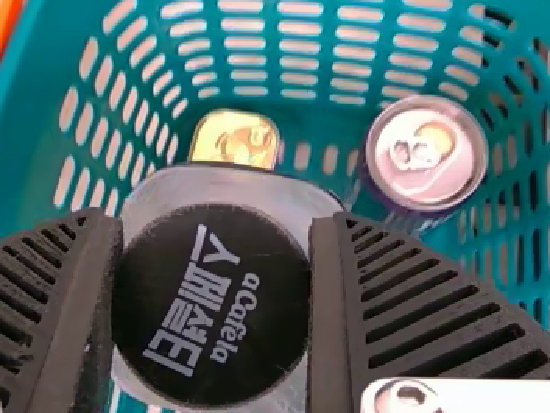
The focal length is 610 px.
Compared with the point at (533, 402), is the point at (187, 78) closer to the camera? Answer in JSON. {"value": false}
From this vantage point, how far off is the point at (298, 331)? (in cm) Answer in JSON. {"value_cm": 11.3}
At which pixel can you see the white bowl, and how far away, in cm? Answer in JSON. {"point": null, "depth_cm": null}
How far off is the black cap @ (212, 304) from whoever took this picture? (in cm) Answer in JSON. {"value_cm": 11.3}
